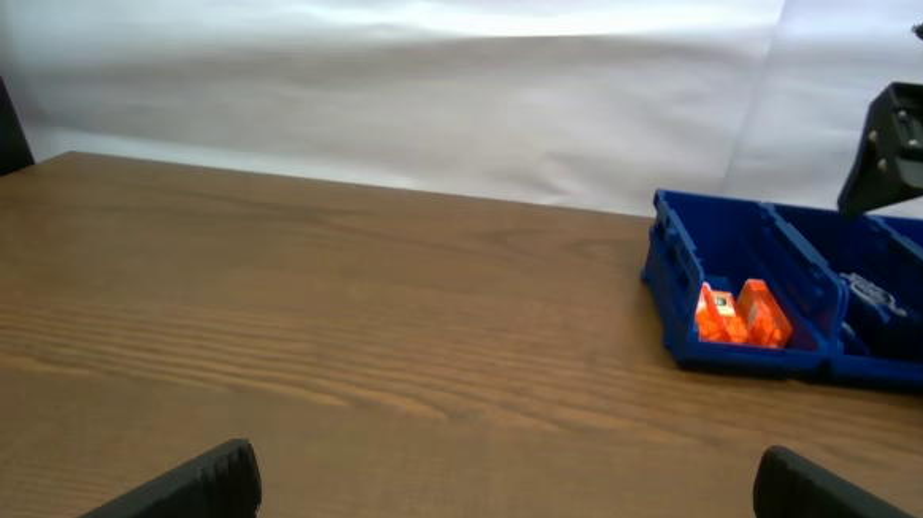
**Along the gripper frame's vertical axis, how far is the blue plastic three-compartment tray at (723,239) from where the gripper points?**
9.8 centimeters down

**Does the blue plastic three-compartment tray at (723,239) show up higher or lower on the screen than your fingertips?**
higher

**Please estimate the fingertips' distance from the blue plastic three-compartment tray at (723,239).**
43.5 centimeters

